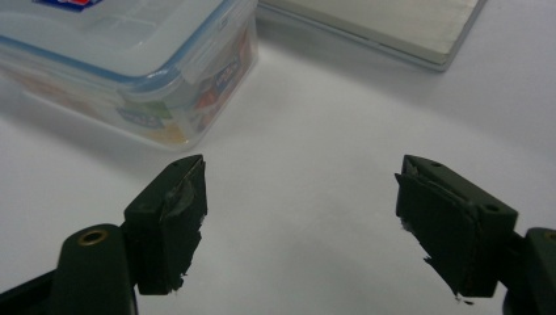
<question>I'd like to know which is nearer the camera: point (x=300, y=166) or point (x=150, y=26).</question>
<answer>Point (x=150, y=26) is closer.</answer>
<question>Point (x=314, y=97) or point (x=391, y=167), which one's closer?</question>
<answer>Going with point (x=391, y=167).</answer>
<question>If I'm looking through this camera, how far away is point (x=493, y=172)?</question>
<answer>Looks like 6.9 in.</answer>
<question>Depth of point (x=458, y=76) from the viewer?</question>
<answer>8.5 in from the camera.</answer>
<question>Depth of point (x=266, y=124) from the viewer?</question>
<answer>It's 8.1 in away.</answer>
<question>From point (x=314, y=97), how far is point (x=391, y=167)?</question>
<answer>They're about 3.0 in apart.</answer>
